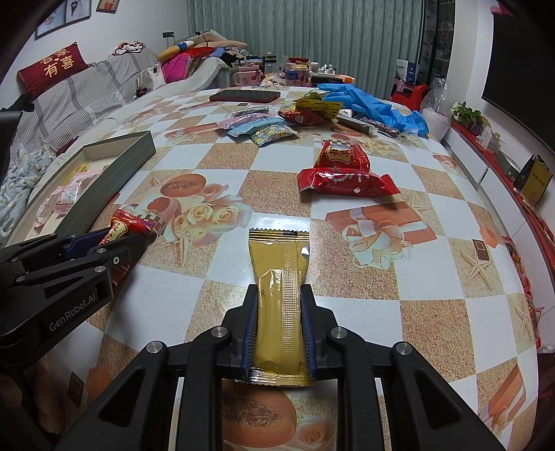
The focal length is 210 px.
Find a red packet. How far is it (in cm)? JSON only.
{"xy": [328, 180], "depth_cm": 17.2}
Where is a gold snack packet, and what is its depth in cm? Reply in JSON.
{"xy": [278, 252], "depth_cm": 12.9}
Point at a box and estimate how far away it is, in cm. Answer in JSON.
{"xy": [124, 154], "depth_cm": 19.3}
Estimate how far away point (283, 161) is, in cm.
22.2
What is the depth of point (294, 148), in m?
0.242
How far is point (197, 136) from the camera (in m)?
0.275
